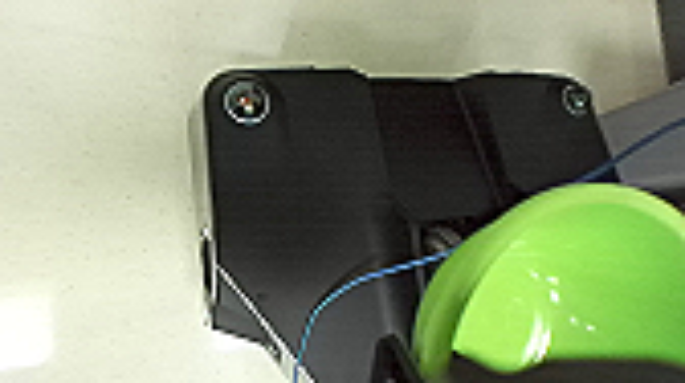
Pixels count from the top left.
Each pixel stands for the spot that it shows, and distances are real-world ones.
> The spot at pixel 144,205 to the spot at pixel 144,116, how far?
6.8 inches.
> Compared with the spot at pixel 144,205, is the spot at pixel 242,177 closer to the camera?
Yes.
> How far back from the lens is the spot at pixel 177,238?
27.2 inches.
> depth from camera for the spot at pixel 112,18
28.3 inches.
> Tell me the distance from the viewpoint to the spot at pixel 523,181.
21.9 inches.
